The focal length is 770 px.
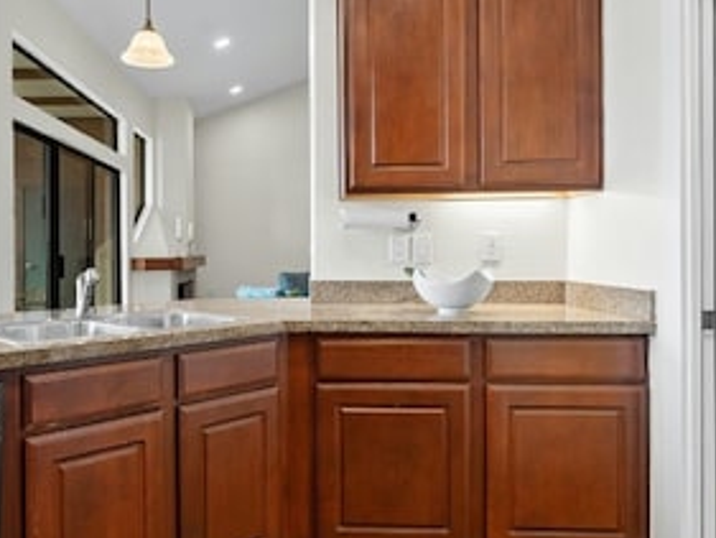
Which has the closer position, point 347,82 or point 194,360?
point 194,360

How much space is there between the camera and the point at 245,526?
2.48 meters

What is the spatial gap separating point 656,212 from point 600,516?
1026 millimetres

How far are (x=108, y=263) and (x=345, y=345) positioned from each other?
211 inches

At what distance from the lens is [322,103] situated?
10.9ft

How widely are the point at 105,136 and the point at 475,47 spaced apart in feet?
16.1

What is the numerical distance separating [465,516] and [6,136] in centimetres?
316

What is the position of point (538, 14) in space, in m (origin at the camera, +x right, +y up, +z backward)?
(0.65, 0.95, -2.96)

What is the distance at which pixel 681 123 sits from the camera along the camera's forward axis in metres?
2.47

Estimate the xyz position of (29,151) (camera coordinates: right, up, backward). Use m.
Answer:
(-2.23, 0.80, -4.92)

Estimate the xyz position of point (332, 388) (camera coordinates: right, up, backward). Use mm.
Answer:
(-101, -412, -2673)

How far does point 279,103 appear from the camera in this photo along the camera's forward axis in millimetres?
9559

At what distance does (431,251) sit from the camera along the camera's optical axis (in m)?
3.29

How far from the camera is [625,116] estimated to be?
2829 mm

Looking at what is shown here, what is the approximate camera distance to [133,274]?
696 centimetres

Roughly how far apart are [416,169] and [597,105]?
2.27 ft

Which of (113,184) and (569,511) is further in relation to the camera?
(113,184)

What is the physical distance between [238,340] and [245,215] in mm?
7312

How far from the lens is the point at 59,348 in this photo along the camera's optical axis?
6.12ft

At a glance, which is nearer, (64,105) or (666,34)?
(666,34)

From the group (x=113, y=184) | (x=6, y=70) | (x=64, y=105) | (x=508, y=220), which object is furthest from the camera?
(x=113, y=184)

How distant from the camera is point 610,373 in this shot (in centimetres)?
272

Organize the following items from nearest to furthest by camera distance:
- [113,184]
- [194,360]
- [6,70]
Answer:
[194,360] < [6,70] < [113,184]
